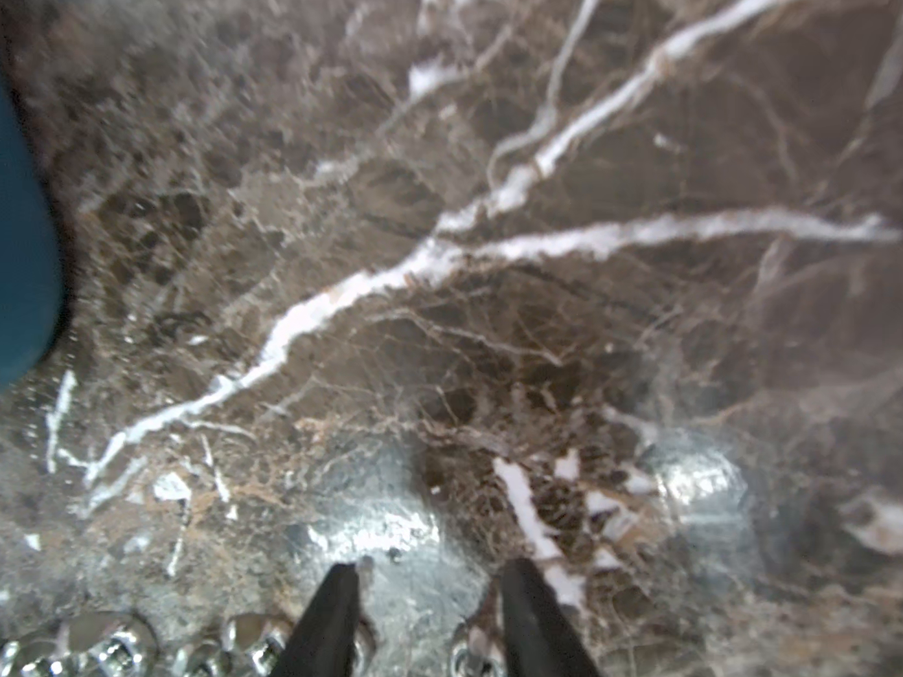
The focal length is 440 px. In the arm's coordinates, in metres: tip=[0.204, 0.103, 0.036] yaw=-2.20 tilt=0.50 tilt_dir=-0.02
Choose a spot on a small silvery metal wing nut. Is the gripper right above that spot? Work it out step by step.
Small silvery metal wing nut: pixel (475, 671)
Where the gripper would land: (449, 538)
Error right in the image ≈ 0.007 m
Error up in the image ≈ -0.035 m
Image right, in the arm's axes = (cos(yaw), sin(yaw)) = (cos(-2.20), sin(-2.20)) = (-0.589, -0.808)
Image up, in the arm's axes = (-sin(yaw), cos(yaw)) = (0.808, -0.589)
Move = error right * image right + error up * image up = 0.007 * (-0.589, -0.808) + (-0.035) * (0.808, -0.589) = (-0.032, 0.015) m
Goal = tip + move = (0.204, 0.103) + (-0.032, 0.015) = (0.172, 0.118) m
Length of the move = sqrt((-0.032)^2 + 0.015^2) = 0.035 m
Lined up (within 0.02 m)? 0.035 >= 0.02, so no
